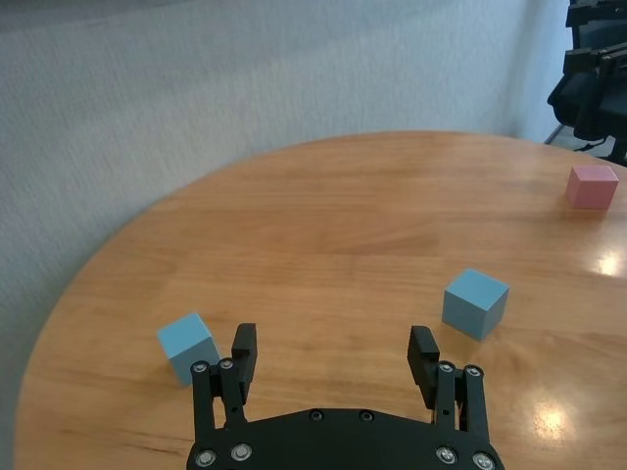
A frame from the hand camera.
The image puts the pink block at pixel column 592, row 185 at a depth of 13.6 inches.
From the viewpoint of this photo, the spot at pixel column 198, row 278 is 13.9 inches away.
As the crow flies, the spot at pixel column 198, row 278 to the spot at pixel column 201, row 71 is 11.5 inches.
The spot at pixel column 92, row 275 lies at roughly 14.9 inches from the camera.
